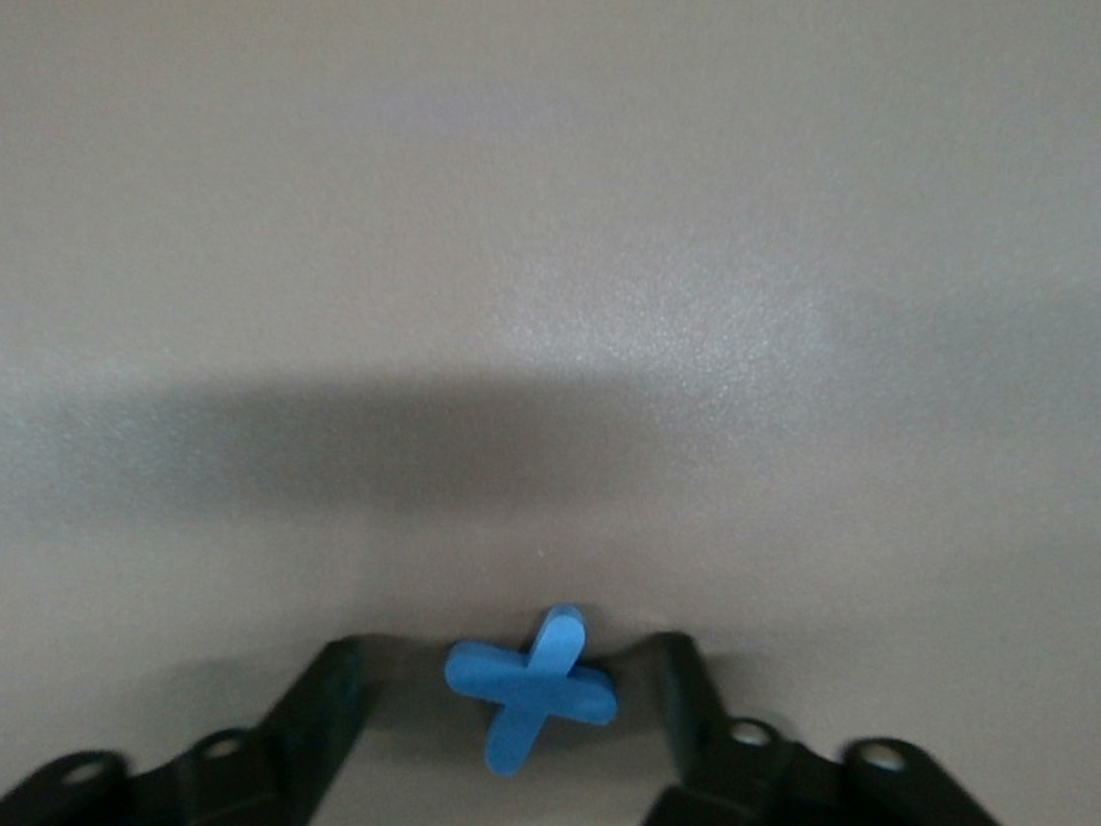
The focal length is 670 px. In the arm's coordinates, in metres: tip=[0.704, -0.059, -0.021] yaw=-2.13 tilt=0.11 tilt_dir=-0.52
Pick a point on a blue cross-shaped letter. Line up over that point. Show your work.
Blue cross-shaped letter: pixel (537, 684)
Spot straight below the gripper: (510, 658)
Offset right in the image ~ 0.007 m
Offset up in the image ~ 0.004 m
Image right, in the arm's axes = (cos(yaw), sin(yaw)) = (cos(-2.13), sin(-2.13)) = (-0.531, -0.848)
Image up, in the arm's axes = (-sin(yaw), cos(yaw)) = (0.848, -0.531)
Move = offset right * image right + offset up * image up = 0.007 * (-0.531, -0.848) + 0.004 * (0.848, -0.531) = (0.000, -0.008) m
Goal = tip + move = (0.704, -0.059) + (0.000, -0.008) = (0.704, -0.067) m
Distance to move = sqrt(0.000**2 + (-0.008)**2) = 0.008 m
Lined up before the move (within 0.02 m)? 0.008 < 0.02, so yes
